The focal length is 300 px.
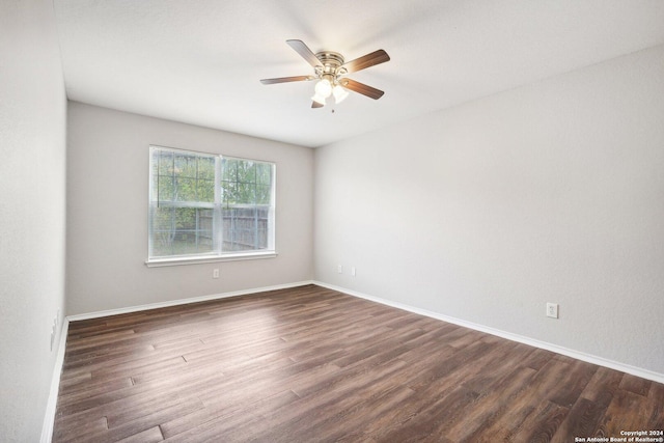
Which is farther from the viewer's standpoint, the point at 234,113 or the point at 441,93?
the point at 234,113

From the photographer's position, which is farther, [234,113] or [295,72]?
[234,113]

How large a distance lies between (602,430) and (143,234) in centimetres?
454

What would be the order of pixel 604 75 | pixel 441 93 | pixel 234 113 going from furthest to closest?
pixel 234 113 > pixel 441 93 > pixel 604 75

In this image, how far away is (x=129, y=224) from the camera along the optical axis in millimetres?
3738

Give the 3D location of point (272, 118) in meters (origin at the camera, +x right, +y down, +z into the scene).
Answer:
(-0.76, -1.31, 3.90)

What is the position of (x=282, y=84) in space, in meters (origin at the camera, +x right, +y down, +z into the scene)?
(-0.47, -1.32, 2.93)

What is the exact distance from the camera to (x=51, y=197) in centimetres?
201

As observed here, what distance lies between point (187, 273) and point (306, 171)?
2526mm

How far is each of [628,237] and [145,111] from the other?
4943 mm

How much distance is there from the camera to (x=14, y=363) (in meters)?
1.00

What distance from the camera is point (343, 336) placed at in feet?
9.94

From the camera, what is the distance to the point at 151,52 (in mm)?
2393

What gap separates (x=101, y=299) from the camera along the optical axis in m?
3.55

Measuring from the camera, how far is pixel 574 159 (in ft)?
8.58

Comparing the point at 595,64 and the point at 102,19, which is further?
the point at 595,64

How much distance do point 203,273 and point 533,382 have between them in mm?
3891

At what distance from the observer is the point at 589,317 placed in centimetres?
254

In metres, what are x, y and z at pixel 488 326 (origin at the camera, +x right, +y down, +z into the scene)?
(1.62, 1.09, 3.16)

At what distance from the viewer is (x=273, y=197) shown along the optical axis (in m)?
5.04

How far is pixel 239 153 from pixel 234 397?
138 inches

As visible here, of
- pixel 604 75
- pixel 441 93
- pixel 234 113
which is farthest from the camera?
pixel 234 113

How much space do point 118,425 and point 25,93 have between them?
1.72 metres
